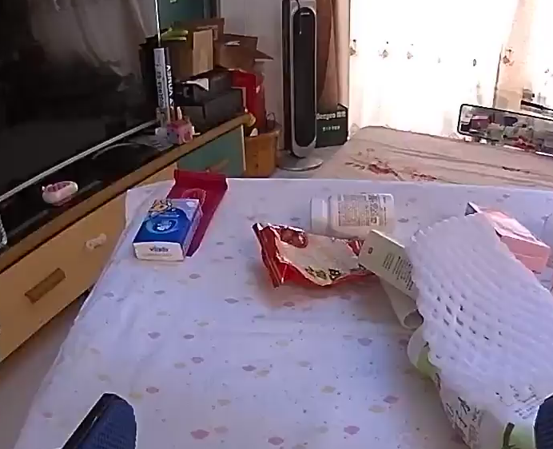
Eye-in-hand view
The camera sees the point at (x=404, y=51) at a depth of 2.78 m.
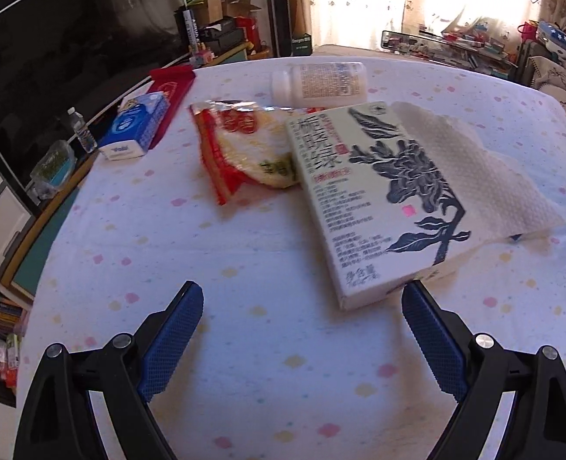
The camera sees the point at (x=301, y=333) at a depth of 0.12 m.
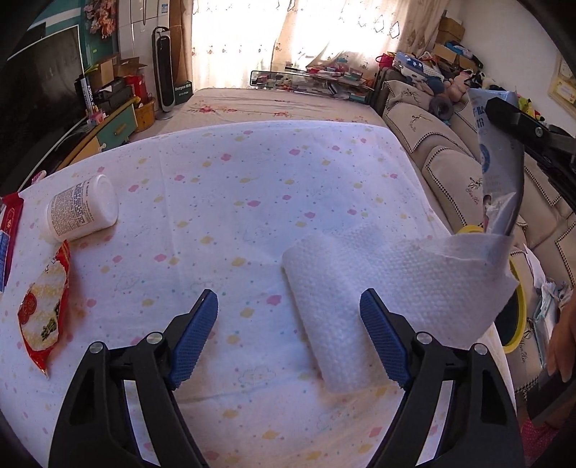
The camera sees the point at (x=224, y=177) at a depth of 0.20 m.
